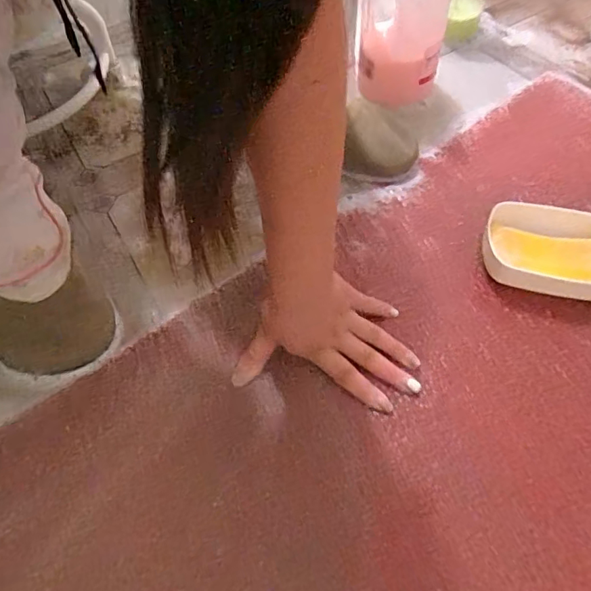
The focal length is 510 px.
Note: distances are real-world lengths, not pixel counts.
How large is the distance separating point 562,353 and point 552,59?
0.436 meters

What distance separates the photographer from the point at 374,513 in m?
0.394

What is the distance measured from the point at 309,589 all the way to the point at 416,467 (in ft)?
0.361

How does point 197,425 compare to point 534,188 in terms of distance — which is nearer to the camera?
point 197,425

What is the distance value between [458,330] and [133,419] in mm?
284

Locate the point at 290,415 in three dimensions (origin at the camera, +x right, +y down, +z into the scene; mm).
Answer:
(-4, 91, 421)

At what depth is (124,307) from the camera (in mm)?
477

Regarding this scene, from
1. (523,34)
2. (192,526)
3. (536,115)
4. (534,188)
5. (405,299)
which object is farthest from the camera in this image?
(523,34)

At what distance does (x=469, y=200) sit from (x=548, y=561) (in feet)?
1.043

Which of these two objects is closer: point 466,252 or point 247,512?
point 247,512

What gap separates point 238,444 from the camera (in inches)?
16.42

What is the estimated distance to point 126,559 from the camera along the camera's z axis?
0.381 m

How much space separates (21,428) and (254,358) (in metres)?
0.189

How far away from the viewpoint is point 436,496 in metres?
0.394

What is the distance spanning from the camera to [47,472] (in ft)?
1.316

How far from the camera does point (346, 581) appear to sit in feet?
1.236

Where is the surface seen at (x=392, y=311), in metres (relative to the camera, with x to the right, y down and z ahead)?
(0.086, 0.012, 0.467)

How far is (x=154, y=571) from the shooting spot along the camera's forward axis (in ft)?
1.249

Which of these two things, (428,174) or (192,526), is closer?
(192,526)

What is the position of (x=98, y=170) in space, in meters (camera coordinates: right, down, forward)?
(-0.228, -0.145, 0.571)

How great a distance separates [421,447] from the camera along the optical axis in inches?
16.12

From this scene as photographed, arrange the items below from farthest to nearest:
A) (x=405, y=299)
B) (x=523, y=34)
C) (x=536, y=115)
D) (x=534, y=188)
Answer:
(x=523, y=34) → (x=536, y=115) → (x=534, y=188) → (x=405, y=299)

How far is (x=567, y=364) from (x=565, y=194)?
0.201 meters
